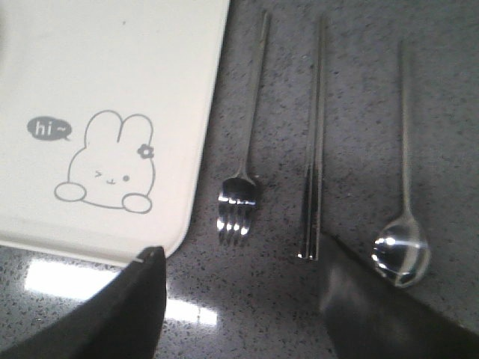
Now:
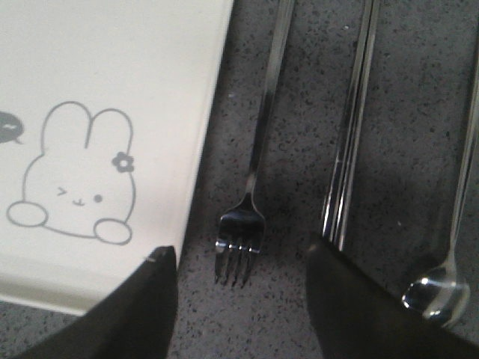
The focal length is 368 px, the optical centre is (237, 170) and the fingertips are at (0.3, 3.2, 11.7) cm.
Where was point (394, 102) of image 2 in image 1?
[346, 103]
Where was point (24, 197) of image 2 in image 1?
[68, 179]
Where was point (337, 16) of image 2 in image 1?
[297, 49]
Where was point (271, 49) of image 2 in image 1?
[252, 72]
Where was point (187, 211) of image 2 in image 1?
[194, 188]
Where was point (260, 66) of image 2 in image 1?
[245, 83]
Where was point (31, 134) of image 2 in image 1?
[77, 134]
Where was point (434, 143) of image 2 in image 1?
[381, 132]
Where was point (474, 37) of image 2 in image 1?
[398, 59]
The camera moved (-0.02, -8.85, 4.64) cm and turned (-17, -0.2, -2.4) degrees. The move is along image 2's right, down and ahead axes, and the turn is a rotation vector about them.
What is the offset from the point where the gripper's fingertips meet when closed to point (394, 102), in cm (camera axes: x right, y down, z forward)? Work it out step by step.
In image 1: (346, 103)
Lens distortion: small
With the camera's turn undone = (346, 103) rotated by (17, 0.2, 2.4) degrees = (364, -15)
Parallax in y = -15 − 102 = -117 px
Pixels from centre = -15 − 170 = -185 px
Depth = (focal length × move down − pixels from centre × move ahead) ÷ parallax = (368 × (-8.85) − (-185) × 4.64) ÷ (-117) = (-3256.8 − (-858.4)) ÷ (-117) = -2398.4 ÷ (-117) = 20.5 cm
Right of the camera = (x − centre x) × depth ÷ focal length = (394 − 237) × 20.5 ÷ 368 = 8.7 cm
Down from the camera = (y − centre y) × depth ÷ focal length = (102 − 170) × 20.5 ÷ 368 = -3.8 cm
Offset = (right, down, depth) − fingertips = (8.7, -3.8, 20.5) − (0.3, 3.2, 11.7) = (8.4, -7.0, 8.8) cm
If I closed now, would that point be between the fingertips? no
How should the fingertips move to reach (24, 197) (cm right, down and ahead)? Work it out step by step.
In image 1: (68, 179)
Lens distortion: small
With the camera's turn undone = (68, 179) rotated by (17, 0.2, 2.4) degrees = (65, 60)
Parallax in y = 60 − 197 = -137 px
Pixels from centre = 60 − 170 = -110 px
Depth = (focal length × move down − pixels from centre × move ahead) ÷ parallax = (368 × (-8.85) − (-110) × 4.64) ÷ (-137) = (-3256.8 − (-510.4)) ÷ (-137) = -2746.4 ÷ (-137) = 20.0 cm
Right of the camera = (x − centre x) × depth ÷ focal length = (24 − 237) × 20.0 ÷ 368 = -11.6 cm
Down from the camera = (y − centre y) × depth ÷ focal length = (197 − 170) × 20.0 ÷ 368 = 1.5 cm
Offset = (right, down, depth) − fingertips = (-11.6, 1.5, 20.0) − (0.3, 3.2, 11.7) = (-11.9, -1.7, 8.3) cm
If I closed now, would that point be between the fingertips? no
